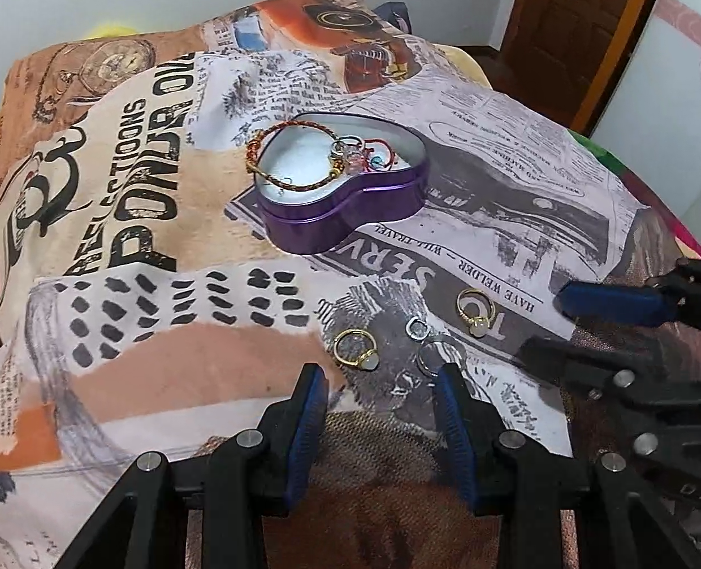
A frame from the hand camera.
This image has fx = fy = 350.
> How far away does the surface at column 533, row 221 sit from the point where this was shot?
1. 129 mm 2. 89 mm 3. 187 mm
3. 187 mm
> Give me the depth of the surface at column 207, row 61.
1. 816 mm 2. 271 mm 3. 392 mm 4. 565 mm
2. 271 mm
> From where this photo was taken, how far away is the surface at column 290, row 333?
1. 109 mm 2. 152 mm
2. 152 mm
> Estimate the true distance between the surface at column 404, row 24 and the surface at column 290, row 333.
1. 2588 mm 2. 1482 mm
2. 1482 mm
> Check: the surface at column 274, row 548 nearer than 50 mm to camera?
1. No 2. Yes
1. No
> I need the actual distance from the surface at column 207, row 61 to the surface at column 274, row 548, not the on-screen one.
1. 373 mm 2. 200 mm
1. 373 mm
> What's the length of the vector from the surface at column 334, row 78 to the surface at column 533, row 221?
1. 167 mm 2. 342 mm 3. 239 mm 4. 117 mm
3. 239 mm
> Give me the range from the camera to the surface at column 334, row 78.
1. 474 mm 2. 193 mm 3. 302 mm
3. 302 mm
